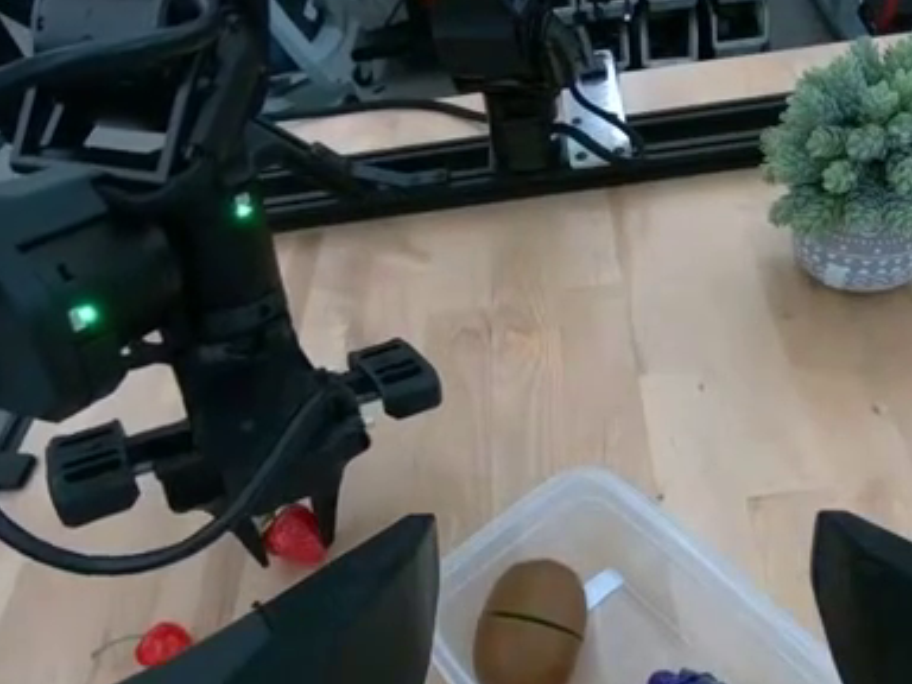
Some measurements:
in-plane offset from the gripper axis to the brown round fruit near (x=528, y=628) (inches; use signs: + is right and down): (-0.8, 6.0)
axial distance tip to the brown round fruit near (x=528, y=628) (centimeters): 18.8
